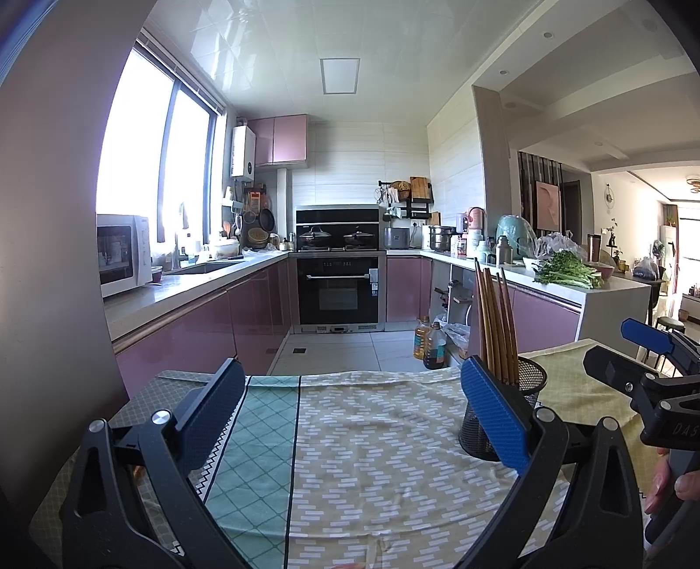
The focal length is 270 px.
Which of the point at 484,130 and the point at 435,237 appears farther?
the point at 435,237

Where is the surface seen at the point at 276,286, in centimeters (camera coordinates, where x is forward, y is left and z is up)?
(204.1, 59.3, -2.8)

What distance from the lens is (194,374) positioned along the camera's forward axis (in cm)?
39.2

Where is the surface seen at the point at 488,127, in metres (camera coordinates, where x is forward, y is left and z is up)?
(1.633, -1.045, 1.204)

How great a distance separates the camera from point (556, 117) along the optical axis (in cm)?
176.0

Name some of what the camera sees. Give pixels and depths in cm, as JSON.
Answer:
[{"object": "desk", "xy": [372, 438], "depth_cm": 28.1}]

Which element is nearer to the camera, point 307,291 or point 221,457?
point 221,457

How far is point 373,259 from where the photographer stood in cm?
245.8

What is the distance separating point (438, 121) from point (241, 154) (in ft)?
6.667

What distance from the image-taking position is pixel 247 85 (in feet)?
5.573

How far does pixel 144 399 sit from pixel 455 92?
2.760m

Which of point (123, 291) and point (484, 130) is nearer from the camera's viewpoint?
point (123, 291)

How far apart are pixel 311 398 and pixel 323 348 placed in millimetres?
1934

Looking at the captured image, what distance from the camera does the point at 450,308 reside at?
1.856 meters

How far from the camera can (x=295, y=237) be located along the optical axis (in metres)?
2.794

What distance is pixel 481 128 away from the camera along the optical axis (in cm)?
163.4

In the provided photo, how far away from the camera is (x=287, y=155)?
2508mm

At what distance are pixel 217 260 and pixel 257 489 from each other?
6.034 ft
